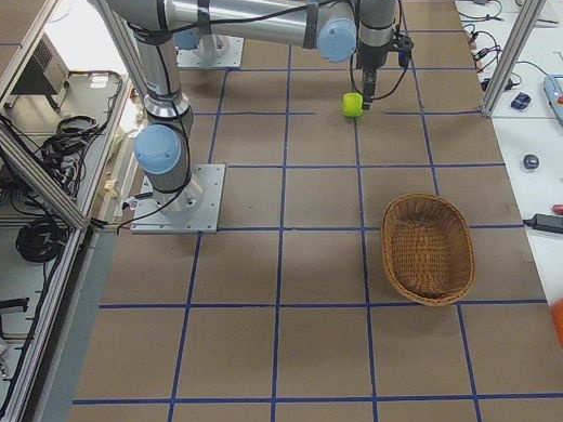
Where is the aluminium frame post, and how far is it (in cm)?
(529, 16), 109.8 cm
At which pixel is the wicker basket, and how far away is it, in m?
(429, 259), 1.111 m
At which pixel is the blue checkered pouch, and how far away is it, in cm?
(521, 101), 152.7 cm
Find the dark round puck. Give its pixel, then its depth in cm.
(529, 161), 138.7 cm
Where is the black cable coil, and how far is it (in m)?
(41, 240), 1.970 m
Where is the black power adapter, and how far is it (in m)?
(547, 222), 1.257 m
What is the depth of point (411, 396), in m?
0.949
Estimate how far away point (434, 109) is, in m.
1.430
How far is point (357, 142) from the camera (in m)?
1.352
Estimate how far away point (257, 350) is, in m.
1.005
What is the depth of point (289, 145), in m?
1.352
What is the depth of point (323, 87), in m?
1.496
